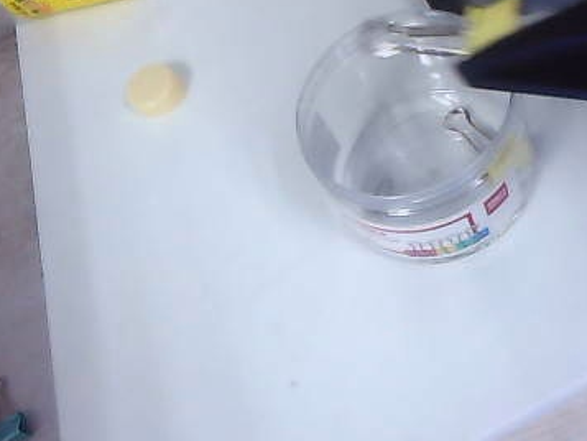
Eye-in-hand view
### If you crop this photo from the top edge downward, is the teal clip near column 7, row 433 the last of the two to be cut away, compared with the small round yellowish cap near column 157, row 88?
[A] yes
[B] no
[A] yes

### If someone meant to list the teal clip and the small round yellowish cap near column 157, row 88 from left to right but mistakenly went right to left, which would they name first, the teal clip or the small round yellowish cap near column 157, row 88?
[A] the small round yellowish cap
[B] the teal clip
[A] the small round yellowish cap

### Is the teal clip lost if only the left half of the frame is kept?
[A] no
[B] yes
[A] no

